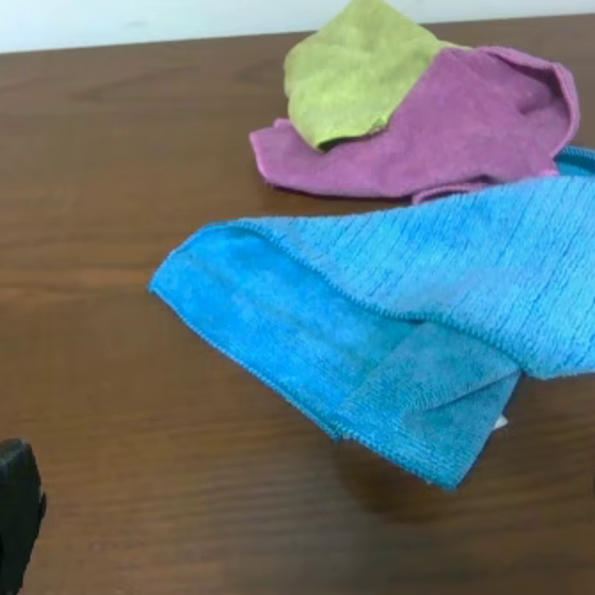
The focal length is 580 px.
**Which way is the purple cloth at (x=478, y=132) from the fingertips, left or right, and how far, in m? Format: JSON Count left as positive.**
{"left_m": -0.097}

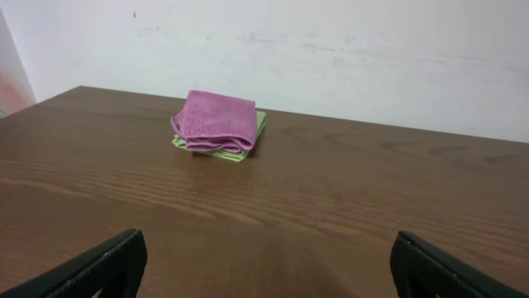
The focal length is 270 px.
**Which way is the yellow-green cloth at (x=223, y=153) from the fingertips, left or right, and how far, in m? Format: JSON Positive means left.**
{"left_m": 0.071}

